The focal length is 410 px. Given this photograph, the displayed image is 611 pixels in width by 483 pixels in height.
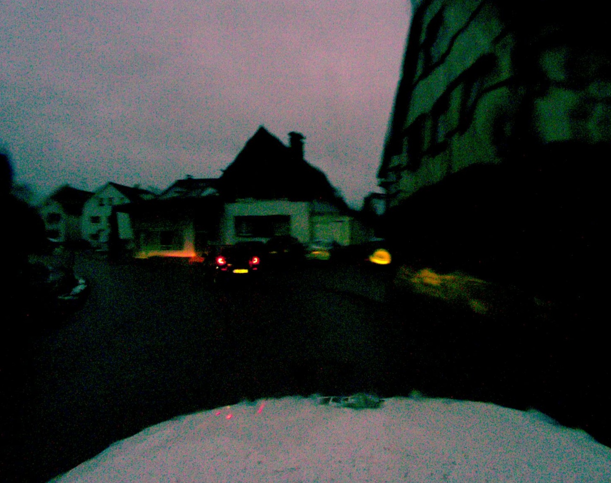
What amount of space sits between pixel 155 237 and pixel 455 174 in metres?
31.2

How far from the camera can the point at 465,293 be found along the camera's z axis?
8.11m

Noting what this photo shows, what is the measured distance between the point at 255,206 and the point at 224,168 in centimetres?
357

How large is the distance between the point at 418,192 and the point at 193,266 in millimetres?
24974

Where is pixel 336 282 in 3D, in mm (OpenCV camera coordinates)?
(1170, 1468, 14828)

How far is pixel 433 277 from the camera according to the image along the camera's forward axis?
32.5 ft

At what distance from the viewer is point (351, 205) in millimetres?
28468

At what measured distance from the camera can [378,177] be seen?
27.3 metres

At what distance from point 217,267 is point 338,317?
817cm

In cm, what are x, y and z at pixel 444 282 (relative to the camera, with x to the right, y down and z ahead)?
(328, 95, 929)

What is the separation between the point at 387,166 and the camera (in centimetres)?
2655

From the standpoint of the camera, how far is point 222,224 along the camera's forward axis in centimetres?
3122

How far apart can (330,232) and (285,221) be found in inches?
135

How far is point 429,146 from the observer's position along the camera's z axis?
10418 mm

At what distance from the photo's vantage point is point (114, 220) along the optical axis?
130 feet

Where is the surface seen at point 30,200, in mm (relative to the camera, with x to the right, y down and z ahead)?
(-6283, -926, 10058)

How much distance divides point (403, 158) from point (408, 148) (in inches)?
17.7

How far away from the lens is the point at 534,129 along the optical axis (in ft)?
20.5
